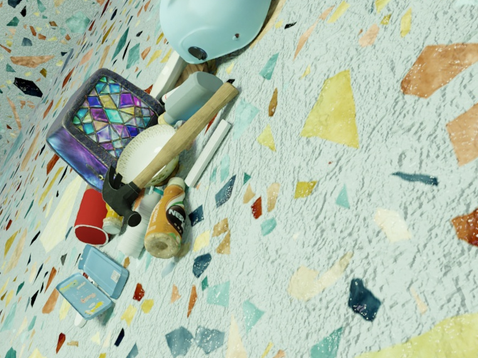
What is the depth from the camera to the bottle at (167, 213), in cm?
97.6
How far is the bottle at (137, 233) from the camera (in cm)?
107.7
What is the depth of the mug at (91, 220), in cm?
128.6
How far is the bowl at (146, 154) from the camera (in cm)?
110.7
